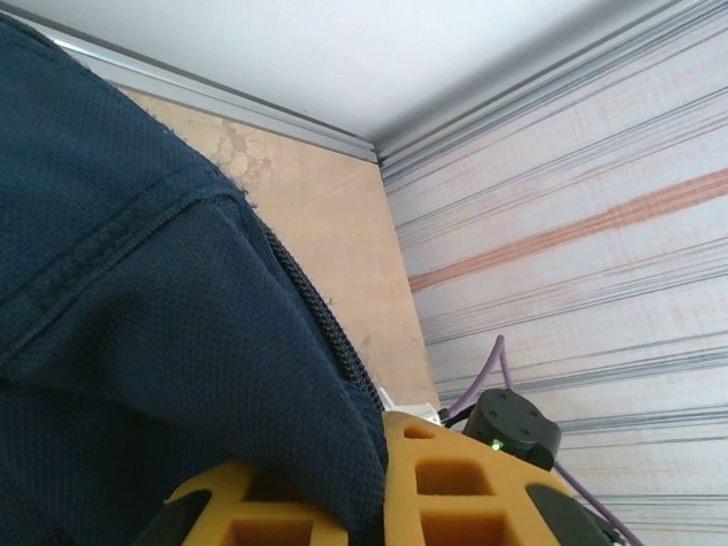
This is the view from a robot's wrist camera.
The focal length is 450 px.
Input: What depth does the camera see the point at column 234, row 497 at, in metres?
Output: 0.062m.
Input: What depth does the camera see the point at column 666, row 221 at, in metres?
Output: 0.633m.
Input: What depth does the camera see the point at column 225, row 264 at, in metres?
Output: 0.069m.
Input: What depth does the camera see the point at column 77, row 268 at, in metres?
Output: 0.065m.
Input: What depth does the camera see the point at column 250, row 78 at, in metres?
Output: 0.646m.
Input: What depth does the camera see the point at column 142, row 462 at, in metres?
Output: 0.083m.
